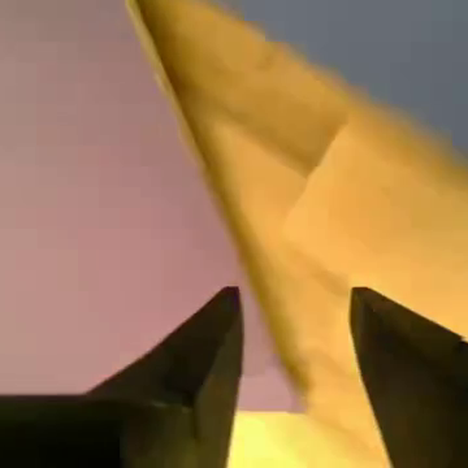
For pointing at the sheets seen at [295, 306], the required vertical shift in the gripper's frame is down.
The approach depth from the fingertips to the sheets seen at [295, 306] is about 36 millimetres.
